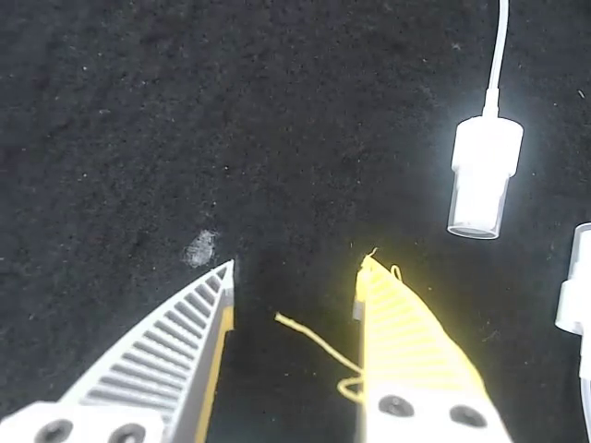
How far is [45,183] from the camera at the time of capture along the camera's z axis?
137mm

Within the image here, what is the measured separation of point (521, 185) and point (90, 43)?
0.173 meters

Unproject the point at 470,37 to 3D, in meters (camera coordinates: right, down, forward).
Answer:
(0.079, -0.075, 0.180)

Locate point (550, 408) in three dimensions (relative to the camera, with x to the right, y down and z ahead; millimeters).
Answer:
(99, 72, 156)

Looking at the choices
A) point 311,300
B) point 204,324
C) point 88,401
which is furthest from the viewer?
point 311,300

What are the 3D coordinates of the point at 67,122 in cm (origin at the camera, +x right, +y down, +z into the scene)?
(-7.3, -3.1, 14.2)

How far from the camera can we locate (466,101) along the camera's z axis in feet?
0.568

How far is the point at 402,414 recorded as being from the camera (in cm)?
7.8

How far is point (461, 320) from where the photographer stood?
15.6 centimetres

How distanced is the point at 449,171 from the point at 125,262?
124mm

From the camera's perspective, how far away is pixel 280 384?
0.457 feet

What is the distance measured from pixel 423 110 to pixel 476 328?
8.6cm

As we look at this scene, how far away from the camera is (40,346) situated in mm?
128

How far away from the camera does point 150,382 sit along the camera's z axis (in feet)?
0.273

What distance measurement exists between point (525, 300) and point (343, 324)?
2.91 inches

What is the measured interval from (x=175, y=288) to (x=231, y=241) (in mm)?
24

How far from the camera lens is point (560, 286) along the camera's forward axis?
16.6 cm

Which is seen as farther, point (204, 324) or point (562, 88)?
point (562, 88)

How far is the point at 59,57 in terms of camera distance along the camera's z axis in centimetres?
14.5

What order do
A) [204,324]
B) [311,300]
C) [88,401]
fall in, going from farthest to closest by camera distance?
[311,300]
[204,324]
[88,401]

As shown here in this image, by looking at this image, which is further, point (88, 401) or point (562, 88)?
point (562, 88)

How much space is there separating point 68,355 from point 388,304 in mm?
97
